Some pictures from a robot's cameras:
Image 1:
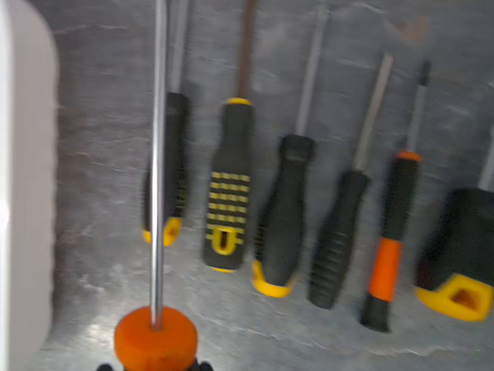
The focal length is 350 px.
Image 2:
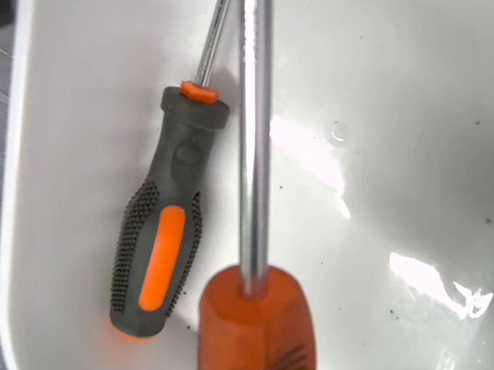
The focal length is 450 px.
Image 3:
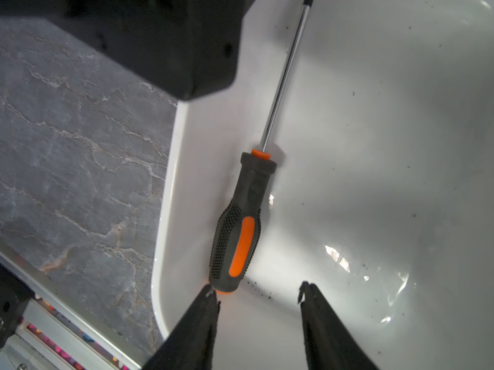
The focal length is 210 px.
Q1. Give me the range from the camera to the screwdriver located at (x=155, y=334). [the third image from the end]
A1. 3.2 inches.

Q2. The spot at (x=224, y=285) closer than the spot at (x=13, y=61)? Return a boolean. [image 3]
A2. True

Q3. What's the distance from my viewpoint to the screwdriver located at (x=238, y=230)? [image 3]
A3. 5.4 inches.

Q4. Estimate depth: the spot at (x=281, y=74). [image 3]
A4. 5.8 inches.

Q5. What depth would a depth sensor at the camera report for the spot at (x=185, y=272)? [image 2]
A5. 7.0 inches.

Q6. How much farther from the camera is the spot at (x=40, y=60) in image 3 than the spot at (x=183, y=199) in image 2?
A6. 1.4 inches.

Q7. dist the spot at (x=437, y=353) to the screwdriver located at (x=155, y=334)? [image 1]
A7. 8.2 inches.

